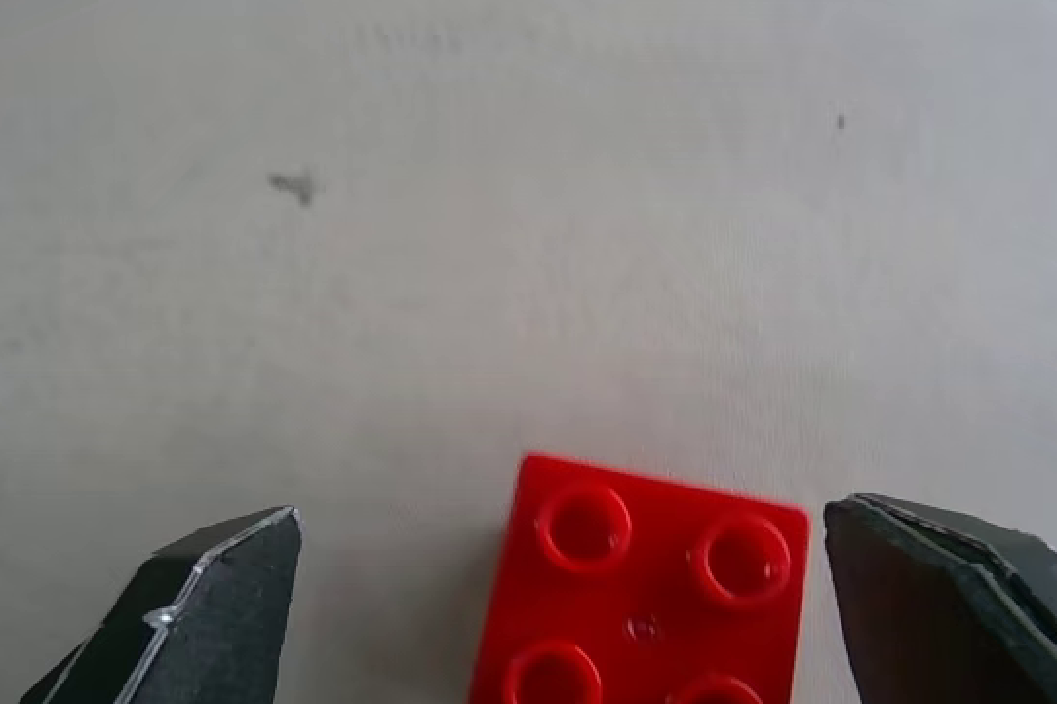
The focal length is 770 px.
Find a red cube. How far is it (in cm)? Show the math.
Position in the image: (636, 665)
Endpoints: (490, 603), (792, 666)
Size in the image = sqrt((792 - 490)^2 + (666 - 603)^2) = 309 px
True size: about 3.3 cm
Depth = focal length * true size / size in the image = 770 * 3.3 / 309 = 8.2 cm
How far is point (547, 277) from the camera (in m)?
0.132
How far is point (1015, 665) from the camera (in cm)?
6.3
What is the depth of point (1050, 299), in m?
0.130
